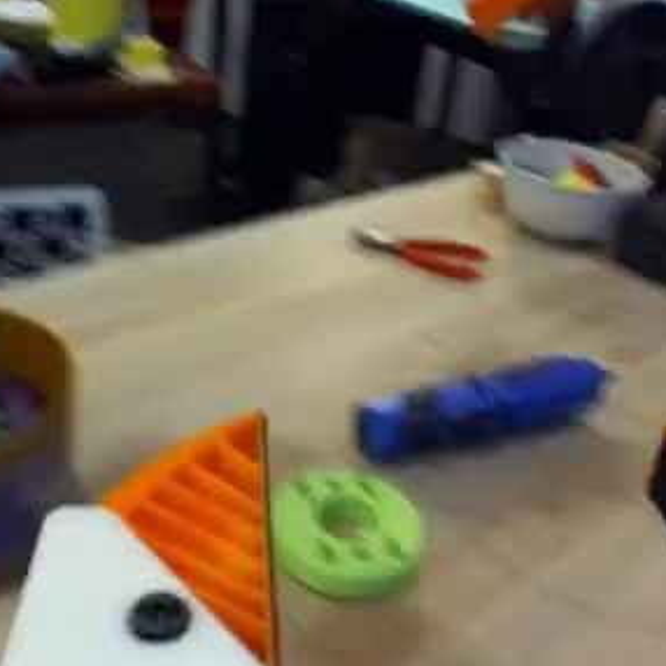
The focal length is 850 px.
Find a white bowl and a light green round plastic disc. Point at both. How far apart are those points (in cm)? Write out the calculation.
White bowl: at (567, 213), depth ~ 86.3 cm
Light green round plastic disc: at (345, 522), depth ~ 51.0 cm
Difference in the image plane ~ 37.2 cm
Depth difference = 86.3 - 51.0 = 35.3 cm
Straight-line distance = sqrt(difference in the image plane**2 + depth difference**2) = sqrt(37.2**2 + 35.3**2) = 51.3 cm
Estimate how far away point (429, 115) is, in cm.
331.3
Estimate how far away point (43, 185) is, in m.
3.223
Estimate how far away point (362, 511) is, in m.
0.506
